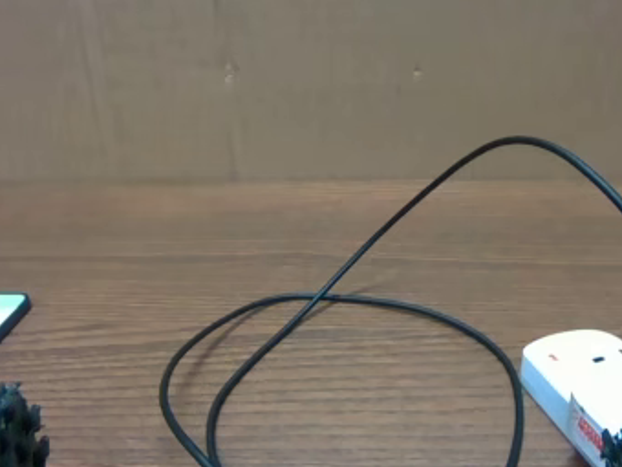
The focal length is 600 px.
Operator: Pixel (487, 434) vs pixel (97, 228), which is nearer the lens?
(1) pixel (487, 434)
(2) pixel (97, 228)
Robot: (1) pixel (487, 434)
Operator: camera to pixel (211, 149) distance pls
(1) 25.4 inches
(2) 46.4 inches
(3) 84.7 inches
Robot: (1) 25.4 inches
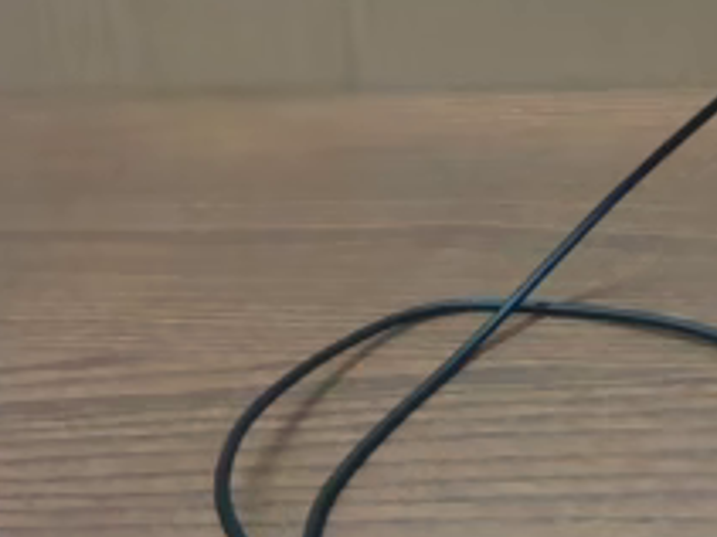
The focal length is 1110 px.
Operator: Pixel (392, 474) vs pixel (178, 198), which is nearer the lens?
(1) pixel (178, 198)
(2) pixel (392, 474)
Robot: (2) pixel (392, 474)
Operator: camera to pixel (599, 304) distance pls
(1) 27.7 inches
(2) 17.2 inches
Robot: (2) 17.2 inches
